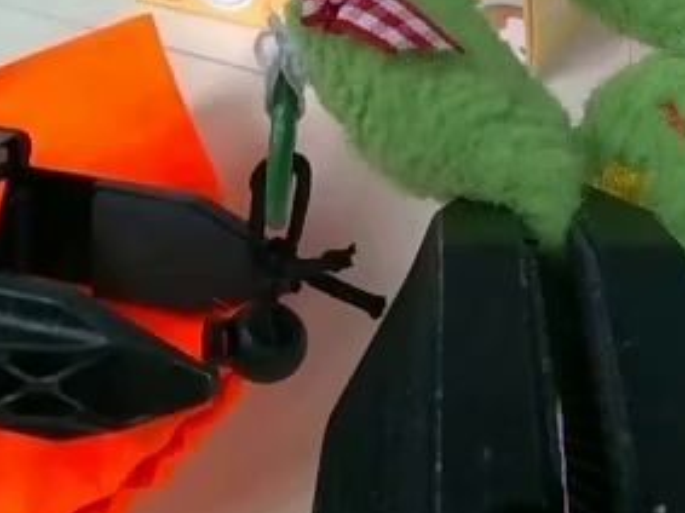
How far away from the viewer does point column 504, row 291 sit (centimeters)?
That's 7.6 cm.
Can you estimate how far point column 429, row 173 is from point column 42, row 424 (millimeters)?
About 107 mm apart.
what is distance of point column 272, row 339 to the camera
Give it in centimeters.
Somewhere near 19.0 cm.
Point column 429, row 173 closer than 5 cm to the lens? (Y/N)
N.
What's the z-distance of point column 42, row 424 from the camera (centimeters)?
Approximately 17.5 cm.
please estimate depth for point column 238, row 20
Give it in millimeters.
It's 431 mm away.
